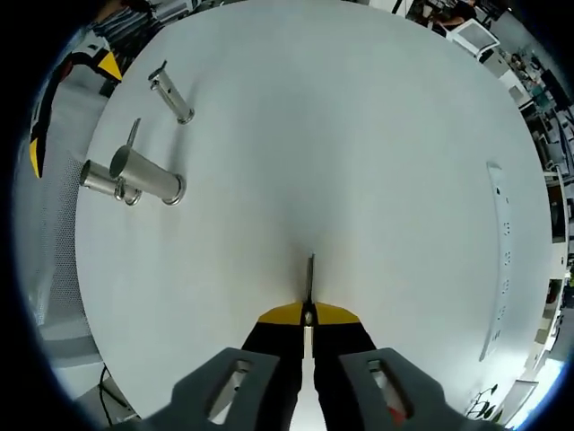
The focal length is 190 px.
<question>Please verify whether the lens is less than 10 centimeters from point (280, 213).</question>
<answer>Nope</answer>
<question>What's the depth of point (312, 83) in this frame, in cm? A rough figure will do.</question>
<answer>15 centimeters</answer>
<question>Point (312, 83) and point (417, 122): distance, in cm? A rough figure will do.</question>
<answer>11 centimeters</answer>
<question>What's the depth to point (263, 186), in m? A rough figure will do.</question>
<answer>0.13 meters</answer>
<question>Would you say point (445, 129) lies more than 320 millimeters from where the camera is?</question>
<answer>Nope</answer>
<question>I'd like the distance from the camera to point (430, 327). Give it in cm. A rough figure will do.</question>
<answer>12 centimeters</answer>
